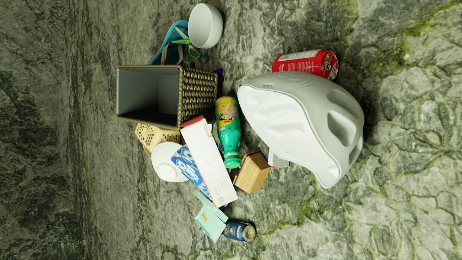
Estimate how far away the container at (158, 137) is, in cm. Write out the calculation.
Edges: (134, 133), (180, 133)
Real span ≈ 18.2 cm
Apparent span = 180 - 134 = 46 px
Focal length ≈ 330 px
Depth = focal length × real span / apparent span = 330 × 18.2 / 46 = 130.6 cm
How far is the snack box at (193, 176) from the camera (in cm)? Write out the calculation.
Edges: (184, 145), (211, 200)
Real span ≈ 19.4 cm
Apparent span = √((211 - 184)² + (200 - 145)²) = 61 px
Depth = focal length × real span / apparent span = 330 × 19.4 / 61 = 105.0 cm
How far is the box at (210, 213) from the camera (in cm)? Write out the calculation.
Edges: (193, 192), (226, 225)
Real span ≈ 15.1 cm
Apparent span = √((226 - 193)² + (225 - 192)²) = 47 px
Depth = focal length × real span / apparent span = 330 × 15.1 / 47 = 106.0 cm
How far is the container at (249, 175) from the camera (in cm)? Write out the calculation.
Edges: (260, 151), (241, 189)
Real span ≈ 11.8 cm
Apparent span = √((260 - 241)² + (189 - 151)²) = 42 px
Depth = focal length × real span / apparent span = 330 × 11.8 / 42 = 92.7 cm
